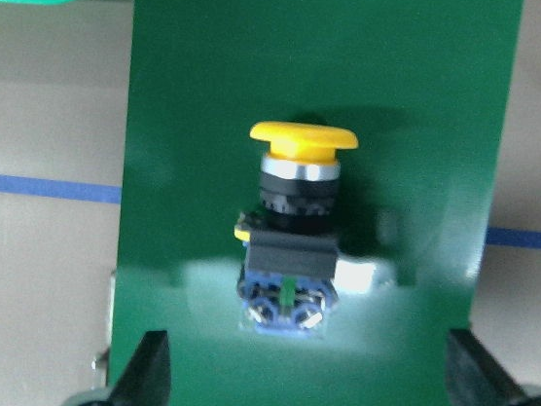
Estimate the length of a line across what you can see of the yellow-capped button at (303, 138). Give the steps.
Physical size ≈ 1.4 cm
Edges: (302, 161), (305, 124)
Size in pixels = √((305 − 302)² + (161 − 124)²) = 37 px
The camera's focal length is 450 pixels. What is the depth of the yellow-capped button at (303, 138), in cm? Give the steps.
Distance = focal length × physical size ÷ size in pixels = 450 × 1.4 ÷ 37 = 17.0 cm
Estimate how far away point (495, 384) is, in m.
0.112
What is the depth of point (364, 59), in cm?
17.7
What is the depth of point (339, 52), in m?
0.177
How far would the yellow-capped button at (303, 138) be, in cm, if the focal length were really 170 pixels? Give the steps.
Distance = focal length × physical size ÷ size in pixels = 170 × 1.4 ÷ 37 = 6.4 cm
